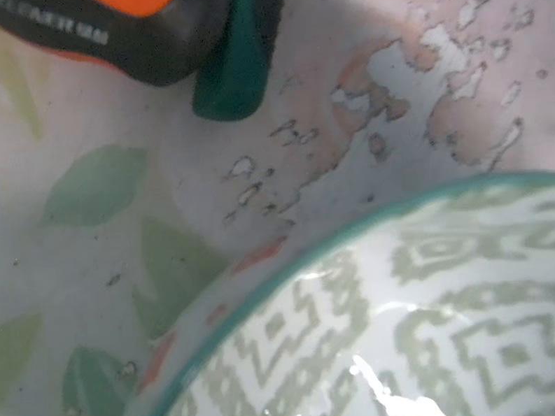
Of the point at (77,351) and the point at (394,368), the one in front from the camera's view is the point at (77,351).
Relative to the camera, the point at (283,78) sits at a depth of 123 millimetres.
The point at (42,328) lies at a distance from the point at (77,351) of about 10 millimetres.
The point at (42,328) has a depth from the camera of 102 millimetres.
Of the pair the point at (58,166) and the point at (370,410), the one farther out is the point at (370,410).
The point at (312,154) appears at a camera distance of 129 millimetres.
